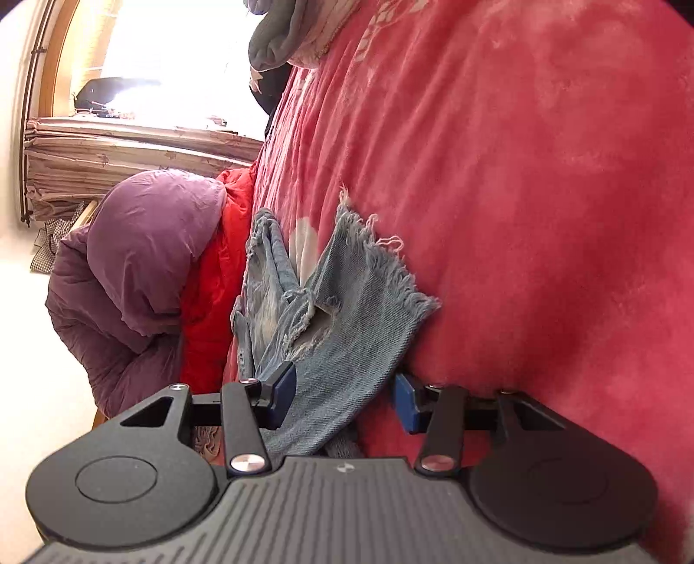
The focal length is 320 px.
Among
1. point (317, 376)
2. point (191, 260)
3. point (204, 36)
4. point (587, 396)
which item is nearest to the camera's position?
point (587, 396)

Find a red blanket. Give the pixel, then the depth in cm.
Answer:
(217, 278), 70.2 cm

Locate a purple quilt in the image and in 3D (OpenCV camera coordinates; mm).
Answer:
(139, 269), at (-459, -53, 624)

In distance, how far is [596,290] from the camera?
6.5 centimetres

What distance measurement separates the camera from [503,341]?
9.2 centimetres

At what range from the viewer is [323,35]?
335mm

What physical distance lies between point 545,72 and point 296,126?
15.01 inches

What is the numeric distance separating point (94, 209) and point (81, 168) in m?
0.34

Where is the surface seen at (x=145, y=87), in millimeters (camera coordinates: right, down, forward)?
(-1671, -1742, 1943)

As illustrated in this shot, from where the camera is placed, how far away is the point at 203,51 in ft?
7.36

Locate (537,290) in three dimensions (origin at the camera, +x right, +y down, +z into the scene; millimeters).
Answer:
(57, -1, 83)

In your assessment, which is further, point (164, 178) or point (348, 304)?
point (164, 178)

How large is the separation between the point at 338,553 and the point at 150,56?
3.55 meters

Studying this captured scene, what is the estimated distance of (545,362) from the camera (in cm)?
7.6

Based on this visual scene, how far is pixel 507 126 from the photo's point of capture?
0.315 ft

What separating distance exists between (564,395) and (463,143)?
4.02 inches

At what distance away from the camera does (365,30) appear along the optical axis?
0.22 m

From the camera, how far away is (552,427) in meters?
0.07

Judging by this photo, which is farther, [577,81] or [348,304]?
[348,304]
